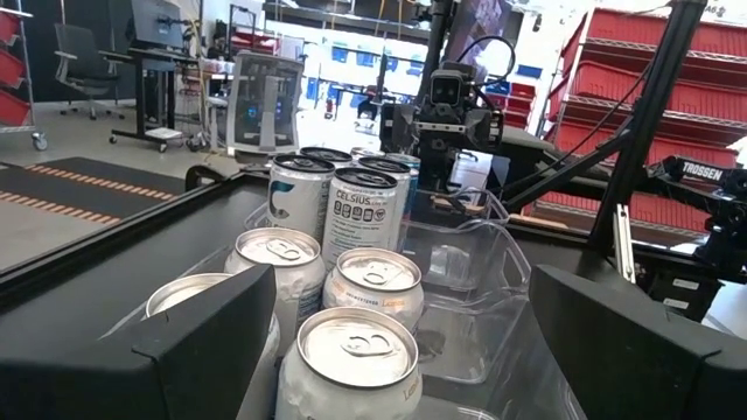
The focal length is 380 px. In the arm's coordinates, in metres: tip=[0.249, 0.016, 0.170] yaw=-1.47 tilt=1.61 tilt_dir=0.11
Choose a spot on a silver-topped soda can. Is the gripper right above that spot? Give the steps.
Silver-topped soda can: pixel (351, 379)
Going straight down, the gripper lands: below the image
Offset right in the image: about -0.012 m
Offset up in the image: about 0.024 m
Image right, in the arm's axes = (cos(yaw), sin(yaw)) = (cos(-1.47), sin(-1.47)) = (0.101, -0.995)
Image up, in the arm's axes = (-sin(yaw), cos(yaw)) = (0.995, 0.101)
Move = offset right * image right + offset up * image up = -0.012 * (0.101, -0.995) + 0.024 * (0.995, 0.101) = (0.023, 0.014) m
Target = tip + move = (0.249, 0.016) + (0.023, 0.014) = (0.272, 0.030) m
Length of the move = sqrt(0.023^2 + 0.014^2) = 0.027 m
Lined up (within 0.02 m)? 0.027 >= 0.02, so no
